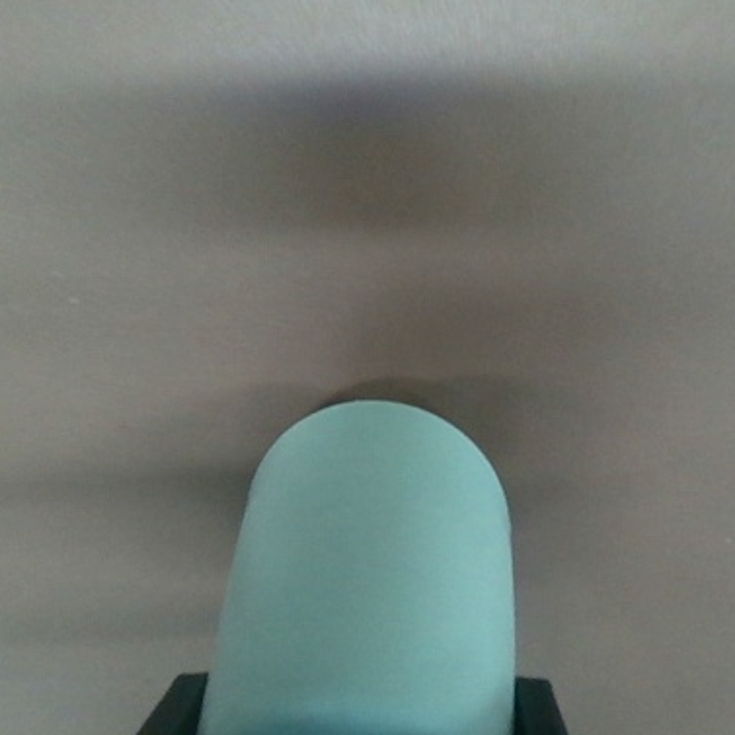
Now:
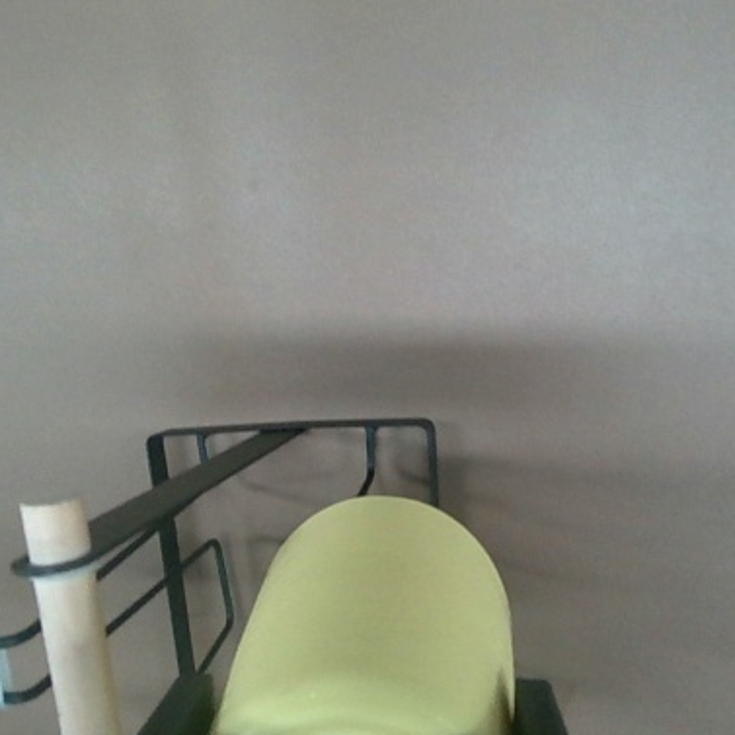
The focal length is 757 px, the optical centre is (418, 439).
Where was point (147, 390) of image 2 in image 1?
out of view
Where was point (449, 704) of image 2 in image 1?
moved
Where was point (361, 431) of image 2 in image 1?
out of view
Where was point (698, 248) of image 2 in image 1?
out of view
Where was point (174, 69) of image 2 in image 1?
out of view
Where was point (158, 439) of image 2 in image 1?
out of view
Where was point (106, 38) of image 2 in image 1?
out of view
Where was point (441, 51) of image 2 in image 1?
out of view
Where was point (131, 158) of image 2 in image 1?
out of view
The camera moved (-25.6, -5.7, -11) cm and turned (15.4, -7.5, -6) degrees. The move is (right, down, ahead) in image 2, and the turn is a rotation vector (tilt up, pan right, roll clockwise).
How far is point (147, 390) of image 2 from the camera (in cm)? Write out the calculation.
Same point in image 1: out of view, so can't triangulate
Estimated depth: about 34.7 cm
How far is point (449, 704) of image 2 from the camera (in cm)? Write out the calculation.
Same point in image 1: it moved, so can't triangulate
Estimated depth: about 13.0 cm
